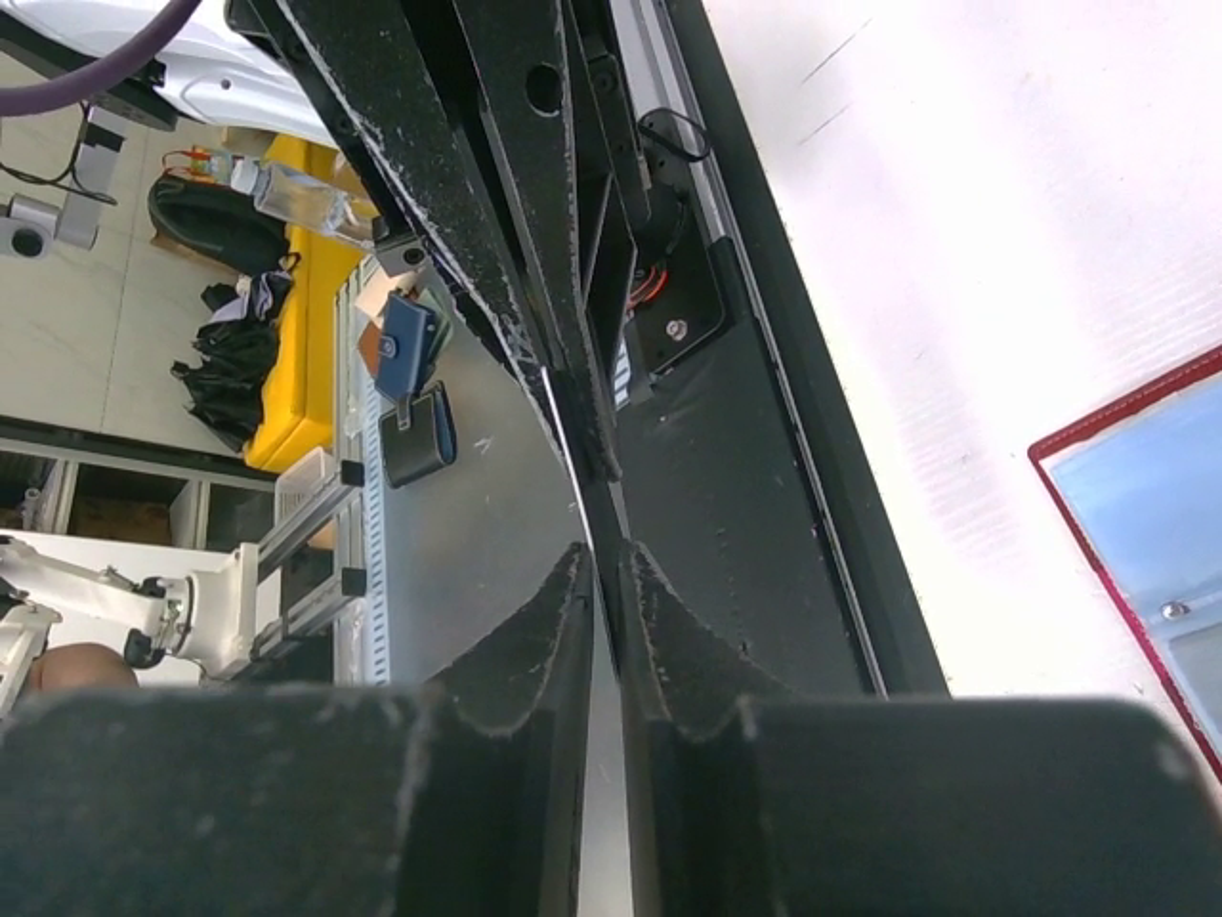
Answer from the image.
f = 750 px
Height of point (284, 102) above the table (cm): 23.5
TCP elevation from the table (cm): 23.9
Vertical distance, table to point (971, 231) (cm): 0.0
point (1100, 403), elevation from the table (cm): 0.0
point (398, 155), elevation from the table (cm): 28.6
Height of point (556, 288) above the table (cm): 25.6
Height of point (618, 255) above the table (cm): 22.1
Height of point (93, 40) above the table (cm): 32.5
